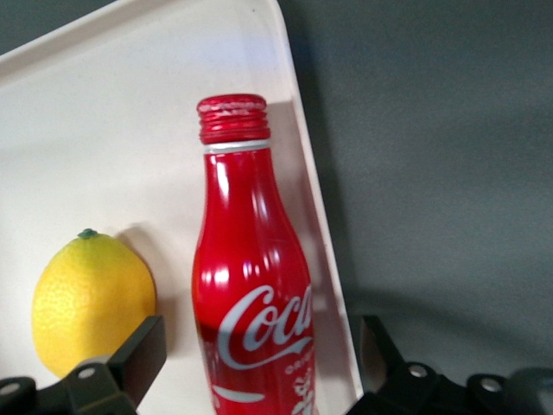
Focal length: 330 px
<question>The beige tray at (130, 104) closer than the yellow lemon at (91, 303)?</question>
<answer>No.</answer>
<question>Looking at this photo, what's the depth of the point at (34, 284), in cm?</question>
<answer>22.7 cm.</answer>
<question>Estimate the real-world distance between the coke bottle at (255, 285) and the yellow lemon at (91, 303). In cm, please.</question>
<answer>8.7 cm.</answer>
